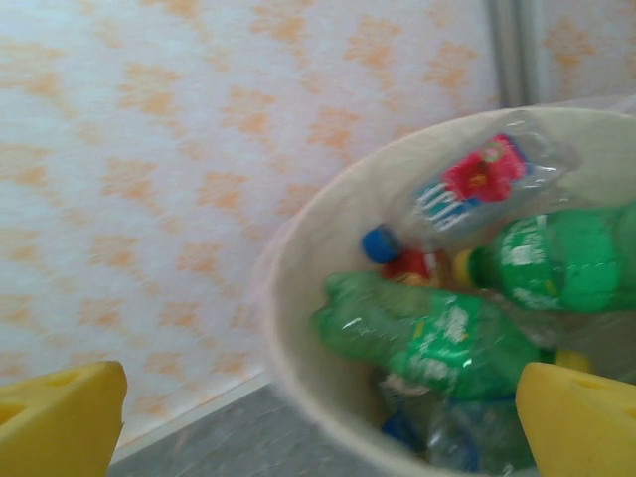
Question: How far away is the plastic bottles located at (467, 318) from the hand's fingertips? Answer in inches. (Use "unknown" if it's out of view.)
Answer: About 6.3 inches straight-line.

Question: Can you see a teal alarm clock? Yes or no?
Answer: No

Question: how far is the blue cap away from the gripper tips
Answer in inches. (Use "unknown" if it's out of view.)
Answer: 9.9 inches, roughly.

